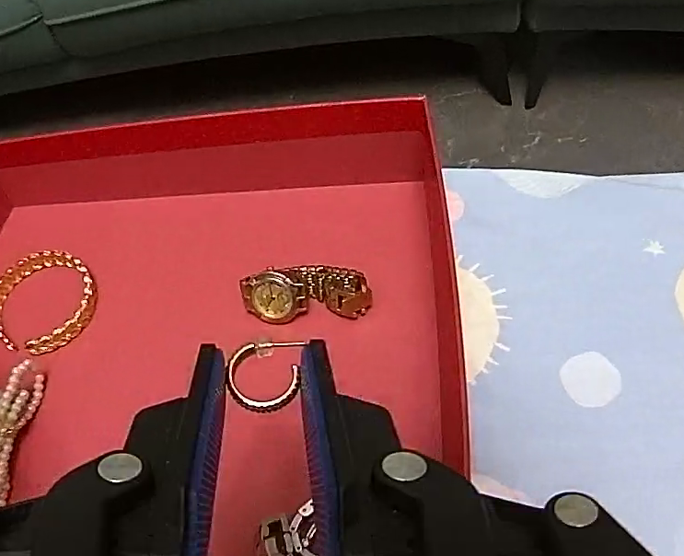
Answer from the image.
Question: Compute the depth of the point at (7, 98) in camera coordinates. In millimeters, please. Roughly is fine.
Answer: 1131

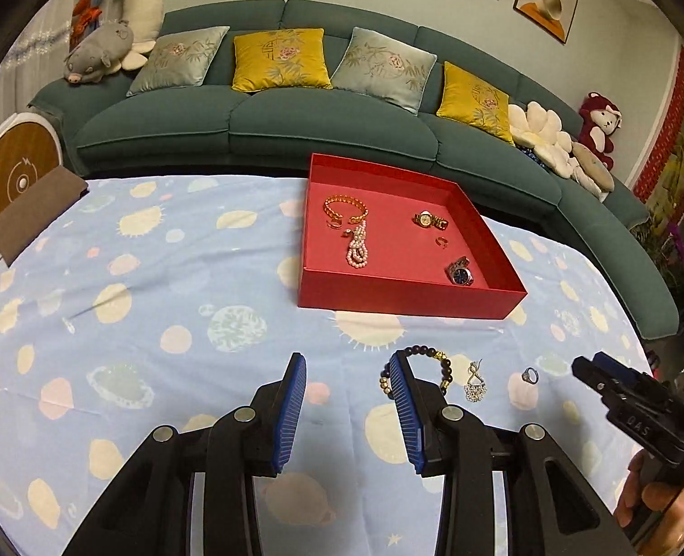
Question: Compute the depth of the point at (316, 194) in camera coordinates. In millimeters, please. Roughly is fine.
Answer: 384

